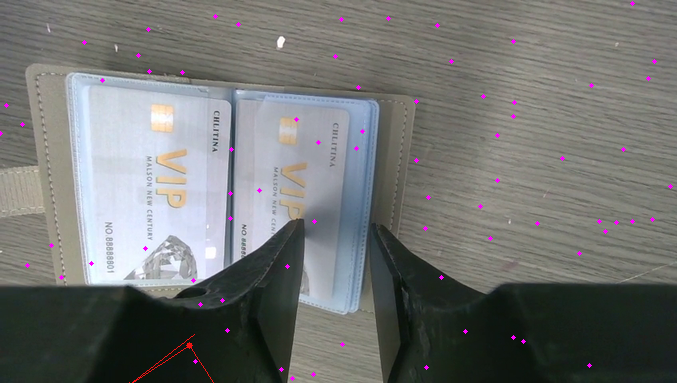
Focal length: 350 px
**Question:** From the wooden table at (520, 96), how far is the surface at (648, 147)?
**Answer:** 6 centimeters

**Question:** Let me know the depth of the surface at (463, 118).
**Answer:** 15 centimeters

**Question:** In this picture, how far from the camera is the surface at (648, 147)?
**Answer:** 15 centimeters

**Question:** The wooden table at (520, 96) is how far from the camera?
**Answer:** 15 centimeters

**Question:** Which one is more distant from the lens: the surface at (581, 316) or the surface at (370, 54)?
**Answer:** the surface at (370, 54)

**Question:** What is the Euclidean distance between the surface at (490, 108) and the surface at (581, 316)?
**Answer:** 14 centimeters

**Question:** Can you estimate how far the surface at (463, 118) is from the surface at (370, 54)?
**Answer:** 5 centimeters

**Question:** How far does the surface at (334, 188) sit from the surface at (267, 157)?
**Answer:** 3 centimeters

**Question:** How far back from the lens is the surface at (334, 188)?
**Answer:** 15 centimeters

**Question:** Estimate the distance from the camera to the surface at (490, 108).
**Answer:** 15 centimeters

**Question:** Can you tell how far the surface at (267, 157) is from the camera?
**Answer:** 15 centimeters

